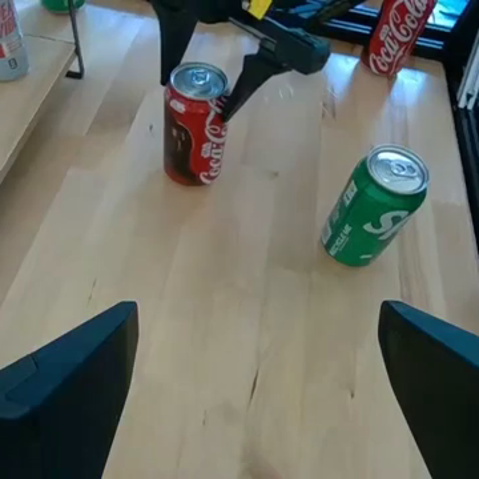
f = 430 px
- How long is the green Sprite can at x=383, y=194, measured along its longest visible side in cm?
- 12.5 centimetres.
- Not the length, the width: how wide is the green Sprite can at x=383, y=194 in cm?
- 6.0 centimetres.
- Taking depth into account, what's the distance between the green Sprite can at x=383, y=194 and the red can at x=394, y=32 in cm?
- 35.3 centimetres.
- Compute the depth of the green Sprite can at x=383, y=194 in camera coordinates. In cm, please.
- 35.7 centimetres.
